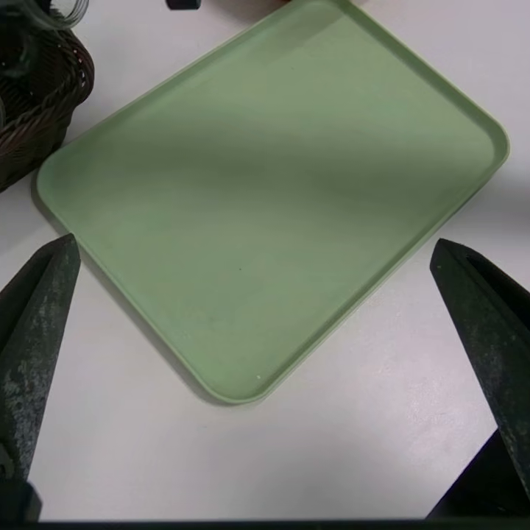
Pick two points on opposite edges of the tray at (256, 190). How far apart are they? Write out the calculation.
Real size ≈ 27.1 cm
Opposite edges: (176, 75), (378, 284)
Apparent size = sqrt((378 - 176)^2 + (284 - 75)^2) = 291 px
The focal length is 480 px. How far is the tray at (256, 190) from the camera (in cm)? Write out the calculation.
Depth = focal length * real size / apparent size = 480 * 27.1 / 291 = 44.7 cm
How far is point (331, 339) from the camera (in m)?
0.381
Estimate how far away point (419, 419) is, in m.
0.364
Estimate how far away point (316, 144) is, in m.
0.445
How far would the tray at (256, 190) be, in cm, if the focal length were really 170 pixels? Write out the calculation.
Depth = focal length * real size / apparent size = 170 * 27.1 / 291 = 15.8 cm
